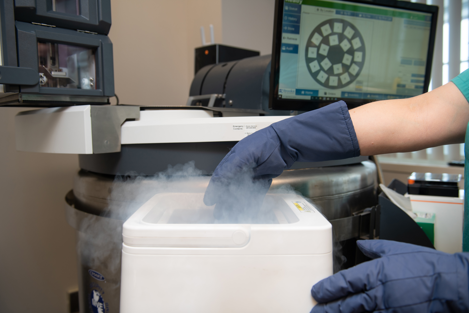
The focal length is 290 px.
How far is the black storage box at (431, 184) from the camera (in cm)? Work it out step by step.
Edges: (407, 182), (457, 185)
True size ≈ 15.2 cm
Size in pixels = √((457 - 407)² + (185 - 182)²) = 50 px
Depth = focal length × true size / size in pixels = 290 × 15.2 / 50 = 88.2 cm
